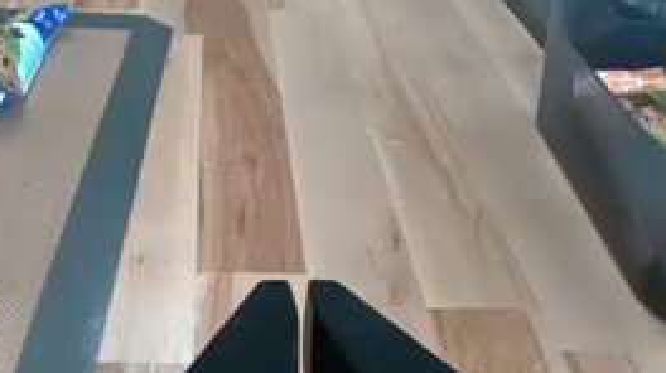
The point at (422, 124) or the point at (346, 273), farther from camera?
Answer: The point at (422, 124)
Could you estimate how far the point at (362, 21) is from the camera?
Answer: 55.7 cm
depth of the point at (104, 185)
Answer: 36.5 cm
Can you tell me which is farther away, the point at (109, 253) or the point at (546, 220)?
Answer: The point at (546, 220)
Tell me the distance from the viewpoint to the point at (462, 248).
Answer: 35.8 cm
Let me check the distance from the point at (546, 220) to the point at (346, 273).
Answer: 10.2 cm
